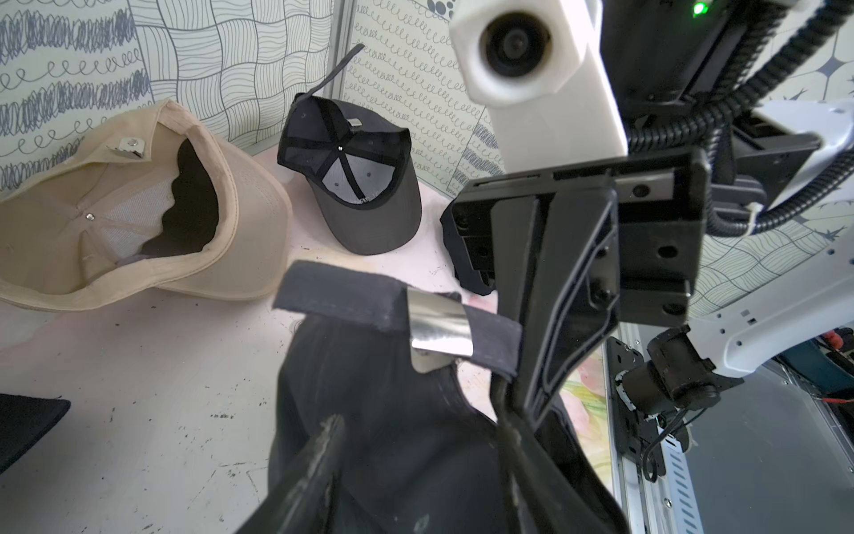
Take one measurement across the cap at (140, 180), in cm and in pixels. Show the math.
Actual size: about 16.4 cm
Edges: (136, 110), (148, 287)
Apparent size = sqrt((148 - 136)^2 + (287 - 110)^2) = 177 px
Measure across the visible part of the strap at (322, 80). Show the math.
Actual size: about 12.7 cm
Edges: (299, 101), (364, 44)
Apparent size = sqrt((364 - 299)^2 + (101 - 44)^2) = 86 px
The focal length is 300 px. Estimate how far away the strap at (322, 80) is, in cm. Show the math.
Depth = focal length * actual size / apparent size = 300 * 12.7 / 86 = 44.3 cm
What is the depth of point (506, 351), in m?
0.093
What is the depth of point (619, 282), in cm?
12.7
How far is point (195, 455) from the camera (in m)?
0.266
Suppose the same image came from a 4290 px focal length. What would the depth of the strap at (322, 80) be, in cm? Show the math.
Depth = focal length * actual size / apparent size = 4290 * 12.7 / 86 = 633.5 cm
